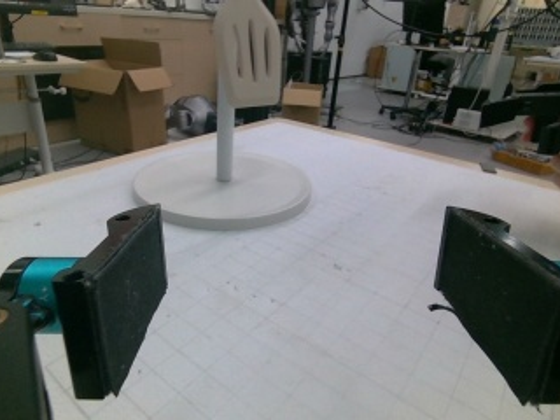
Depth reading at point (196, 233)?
36.0 cm

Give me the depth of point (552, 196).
51.5 cm

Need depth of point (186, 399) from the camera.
20.4 cm

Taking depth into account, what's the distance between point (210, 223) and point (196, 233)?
1.7 cm

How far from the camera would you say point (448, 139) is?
328.3 cm

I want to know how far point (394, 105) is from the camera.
408.8 cm

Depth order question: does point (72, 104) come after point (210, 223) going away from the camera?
yes

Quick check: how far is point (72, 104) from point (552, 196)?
257.9 cm

